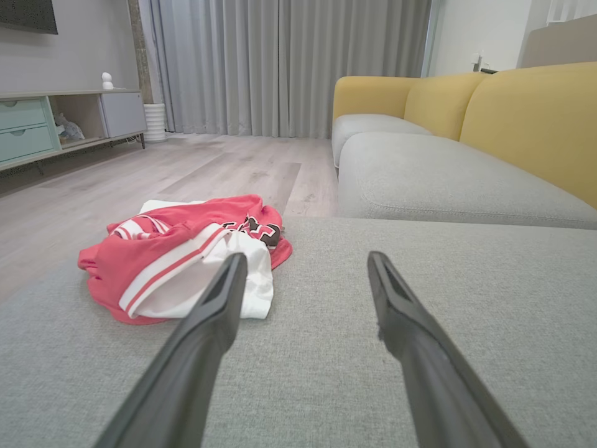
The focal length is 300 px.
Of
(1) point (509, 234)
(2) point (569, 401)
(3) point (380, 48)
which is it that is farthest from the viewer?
(3) point (380, 48)

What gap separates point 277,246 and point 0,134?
197.4 centimetres

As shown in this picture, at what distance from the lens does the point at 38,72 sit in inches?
81.23

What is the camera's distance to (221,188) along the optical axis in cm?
180.3

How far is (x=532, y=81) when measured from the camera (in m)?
1.043

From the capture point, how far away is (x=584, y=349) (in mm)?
211

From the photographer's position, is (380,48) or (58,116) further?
(380,48)

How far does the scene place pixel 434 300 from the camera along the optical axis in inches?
10.35

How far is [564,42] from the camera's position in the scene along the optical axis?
4.140 feet

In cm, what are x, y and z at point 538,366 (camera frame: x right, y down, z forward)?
(16.9, 10.0, 19.9)

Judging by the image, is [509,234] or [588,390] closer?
[588,390]

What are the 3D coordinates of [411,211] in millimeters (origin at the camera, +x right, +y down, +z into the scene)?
(236, -25, 624)

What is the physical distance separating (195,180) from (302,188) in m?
0.681

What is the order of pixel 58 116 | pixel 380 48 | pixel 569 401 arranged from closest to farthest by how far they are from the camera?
pixel 569 401, pixel 58 116, pixel 380 48

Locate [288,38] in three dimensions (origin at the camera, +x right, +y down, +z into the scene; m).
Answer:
(-0.100, -1.994, 3.328)

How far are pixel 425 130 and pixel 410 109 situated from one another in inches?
28.22

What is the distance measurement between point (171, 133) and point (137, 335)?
3.915 metres

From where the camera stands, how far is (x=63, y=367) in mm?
207

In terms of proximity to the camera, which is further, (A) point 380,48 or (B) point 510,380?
(A) point 380,48

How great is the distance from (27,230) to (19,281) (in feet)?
1.416

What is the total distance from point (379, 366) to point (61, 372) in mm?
220

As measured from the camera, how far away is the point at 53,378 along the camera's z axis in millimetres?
199

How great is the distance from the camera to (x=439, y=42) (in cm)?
282.4
